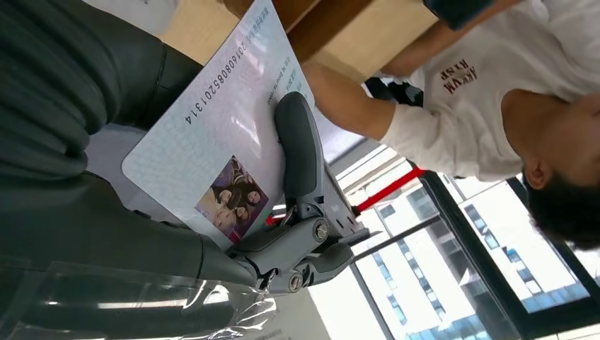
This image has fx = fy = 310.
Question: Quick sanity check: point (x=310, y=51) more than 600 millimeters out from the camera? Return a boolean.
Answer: false

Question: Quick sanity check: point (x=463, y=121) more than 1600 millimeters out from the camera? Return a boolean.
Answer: false

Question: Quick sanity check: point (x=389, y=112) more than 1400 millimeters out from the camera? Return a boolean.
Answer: false

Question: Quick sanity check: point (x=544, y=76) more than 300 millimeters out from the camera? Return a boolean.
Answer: true

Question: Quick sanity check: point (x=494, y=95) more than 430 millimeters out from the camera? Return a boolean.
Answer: true

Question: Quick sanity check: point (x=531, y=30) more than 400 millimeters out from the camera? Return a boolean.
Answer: true

